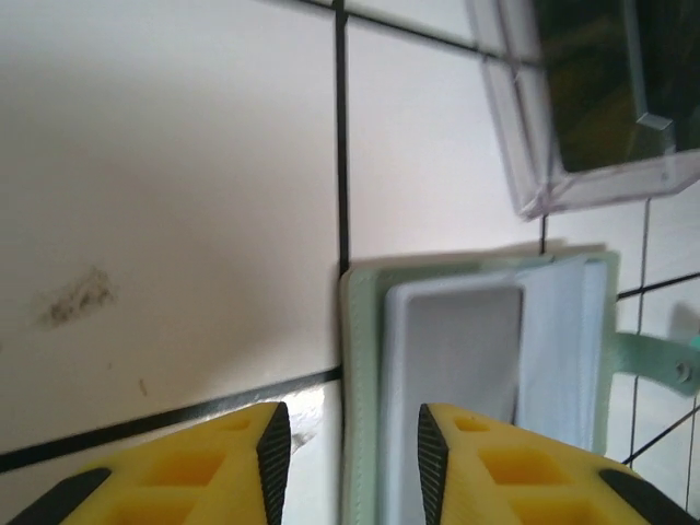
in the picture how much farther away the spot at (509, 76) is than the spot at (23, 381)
2.9 in
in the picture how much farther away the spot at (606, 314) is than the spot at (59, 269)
5.1 in
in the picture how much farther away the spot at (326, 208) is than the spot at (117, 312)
1.1 in
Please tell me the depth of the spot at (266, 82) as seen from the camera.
4.1 in
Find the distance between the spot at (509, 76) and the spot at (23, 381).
6.7 in
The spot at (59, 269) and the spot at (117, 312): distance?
0.5 in
